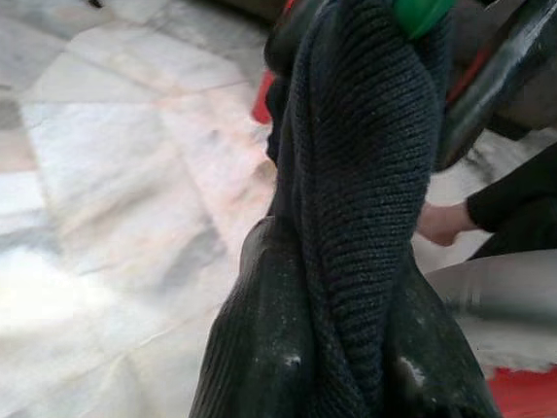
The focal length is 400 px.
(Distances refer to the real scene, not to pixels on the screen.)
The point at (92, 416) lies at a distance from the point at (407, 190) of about 81 cm.
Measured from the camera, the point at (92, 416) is 69 cm away.
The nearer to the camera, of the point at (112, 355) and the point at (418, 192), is the point at (418, 192).
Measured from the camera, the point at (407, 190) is 6 cm away.
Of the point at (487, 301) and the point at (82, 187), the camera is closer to the point at (487, 301).
